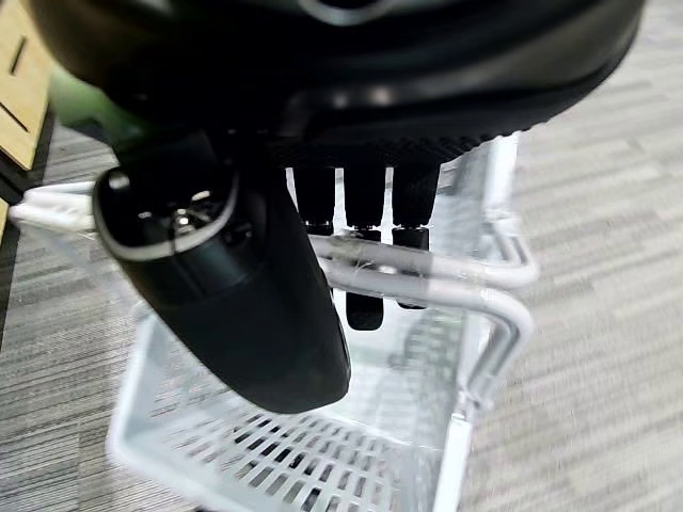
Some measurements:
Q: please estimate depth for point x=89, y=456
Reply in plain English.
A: I'd say 56.9 cm.
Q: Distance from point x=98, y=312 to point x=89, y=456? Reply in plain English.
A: Just about 28.5 cm.
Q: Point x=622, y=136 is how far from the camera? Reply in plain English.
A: Roughly 91.1 cm from the viewpoint.
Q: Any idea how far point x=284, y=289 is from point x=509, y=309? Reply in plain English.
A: That's roughly 11.1 cm.
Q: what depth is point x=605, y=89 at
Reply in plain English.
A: 101.6 cm from the camera.
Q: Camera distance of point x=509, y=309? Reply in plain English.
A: The camera is 13.6 cm from point x=509, y=309.
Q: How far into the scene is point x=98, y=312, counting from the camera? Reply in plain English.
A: 70.7 cm or so.
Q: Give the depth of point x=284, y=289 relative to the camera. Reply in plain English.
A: The depth is 6.4 cm.
